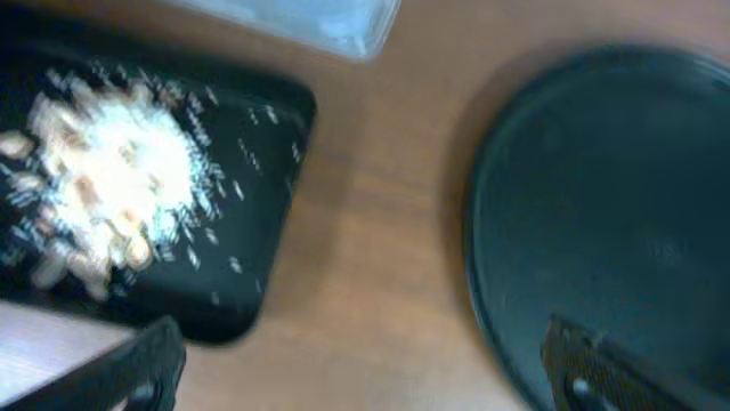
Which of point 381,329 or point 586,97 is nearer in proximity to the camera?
point 381,329

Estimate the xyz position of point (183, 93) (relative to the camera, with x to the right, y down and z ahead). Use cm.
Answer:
(-14.3, -8.9, 28.7)

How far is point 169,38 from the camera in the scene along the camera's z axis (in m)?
0.299

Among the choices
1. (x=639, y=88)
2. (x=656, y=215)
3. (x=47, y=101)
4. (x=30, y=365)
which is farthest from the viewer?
(x=639, y=88)

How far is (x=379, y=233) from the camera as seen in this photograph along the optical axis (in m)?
0.288

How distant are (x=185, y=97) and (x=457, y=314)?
269 mm

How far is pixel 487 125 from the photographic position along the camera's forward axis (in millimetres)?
319

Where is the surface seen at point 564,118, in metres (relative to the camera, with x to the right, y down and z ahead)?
(0.175, -0.079, 0.326)

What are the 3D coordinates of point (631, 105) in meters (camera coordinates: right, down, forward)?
(0.244, -0.094, 0.338)

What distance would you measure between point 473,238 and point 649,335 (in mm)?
164

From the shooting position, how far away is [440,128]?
0.313 meters

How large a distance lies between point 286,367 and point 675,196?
35.8 centimetres

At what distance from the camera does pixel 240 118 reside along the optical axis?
0.290m

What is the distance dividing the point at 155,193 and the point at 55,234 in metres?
0.071

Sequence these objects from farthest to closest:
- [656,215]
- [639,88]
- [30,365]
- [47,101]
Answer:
[639,88]
[656,215]
[47,101]
[30,365]

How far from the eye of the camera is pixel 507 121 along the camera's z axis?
0.313 m

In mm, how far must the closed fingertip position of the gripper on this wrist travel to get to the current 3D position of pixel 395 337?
190

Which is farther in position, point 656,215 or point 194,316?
point 656,215

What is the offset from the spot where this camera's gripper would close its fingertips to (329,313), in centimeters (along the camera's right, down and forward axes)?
(-2.7, 4.4, 17.6)

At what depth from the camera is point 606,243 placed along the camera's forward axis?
1.008 ft

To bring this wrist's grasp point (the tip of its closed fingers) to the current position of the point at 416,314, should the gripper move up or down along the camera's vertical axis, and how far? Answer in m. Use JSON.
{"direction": "down", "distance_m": 0.047}

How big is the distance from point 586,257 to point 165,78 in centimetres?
36.6

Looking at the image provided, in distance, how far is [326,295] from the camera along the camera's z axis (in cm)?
27.4

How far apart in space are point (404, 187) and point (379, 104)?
7.4 centimetres

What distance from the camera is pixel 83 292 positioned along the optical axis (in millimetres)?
250

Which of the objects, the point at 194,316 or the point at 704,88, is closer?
the point at 194,316

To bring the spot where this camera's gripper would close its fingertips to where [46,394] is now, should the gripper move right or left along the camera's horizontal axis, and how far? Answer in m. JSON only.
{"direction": "left", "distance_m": 0.051}
